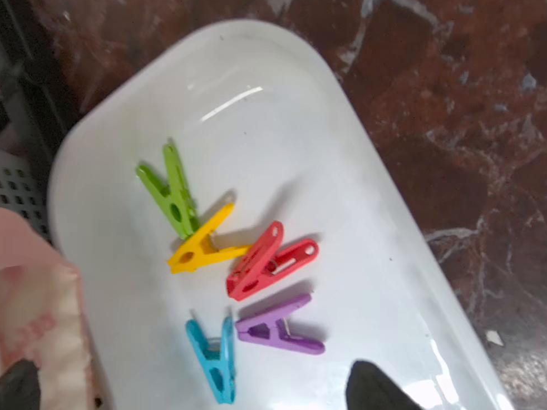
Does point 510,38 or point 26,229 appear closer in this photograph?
point 26,229

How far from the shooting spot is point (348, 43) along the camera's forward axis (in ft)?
0.675

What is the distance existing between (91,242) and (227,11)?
0.154 metres

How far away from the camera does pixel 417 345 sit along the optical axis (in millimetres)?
211

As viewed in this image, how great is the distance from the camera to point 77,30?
0.248 metres

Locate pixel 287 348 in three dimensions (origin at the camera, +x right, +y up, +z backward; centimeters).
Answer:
(0.5, -7.2, -22.1)

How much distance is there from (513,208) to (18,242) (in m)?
0.216

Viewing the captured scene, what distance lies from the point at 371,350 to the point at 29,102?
249 mm

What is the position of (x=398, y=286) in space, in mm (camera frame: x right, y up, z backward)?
(59, -36, -210)

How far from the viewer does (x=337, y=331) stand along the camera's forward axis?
0.222 m

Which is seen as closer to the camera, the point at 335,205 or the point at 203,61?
the point at 203,61

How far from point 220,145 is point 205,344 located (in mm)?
116

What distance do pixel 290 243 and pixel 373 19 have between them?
0.391 ft

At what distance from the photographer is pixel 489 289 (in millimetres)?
205

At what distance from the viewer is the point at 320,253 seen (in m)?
0.219

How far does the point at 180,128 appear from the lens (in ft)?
0.731

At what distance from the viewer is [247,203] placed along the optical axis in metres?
0.226

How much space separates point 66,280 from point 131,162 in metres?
0.087

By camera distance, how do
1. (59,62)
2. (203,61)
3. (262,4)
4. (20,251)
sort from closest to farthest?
(20,251)
(203,61)
(262,4)
(59,62)

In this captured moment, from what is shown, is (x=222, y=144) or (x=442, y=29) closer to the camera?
(x=442, y=29)

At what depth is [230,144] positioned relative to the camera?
0.224 meters

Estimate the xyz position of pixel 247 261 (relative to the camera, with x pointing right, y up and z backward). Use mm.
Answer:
(-16, -29, -216)

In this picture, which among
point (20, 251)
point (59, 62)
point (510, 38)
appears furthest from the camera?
point (59, 62)
